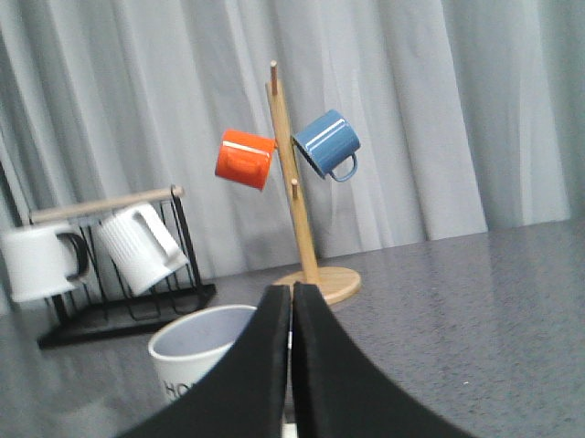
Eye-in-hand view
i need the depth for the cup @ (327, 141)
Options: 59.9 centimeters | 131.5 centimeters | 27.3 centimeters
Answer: 59.9 centimeters
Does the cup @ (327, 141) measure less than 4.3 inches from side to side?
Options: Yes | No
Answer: Yes
